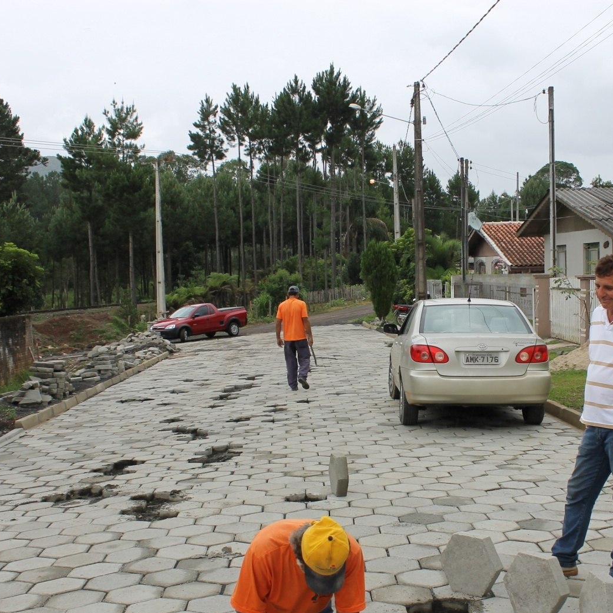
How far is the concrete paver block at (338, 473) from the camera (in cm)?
709.8
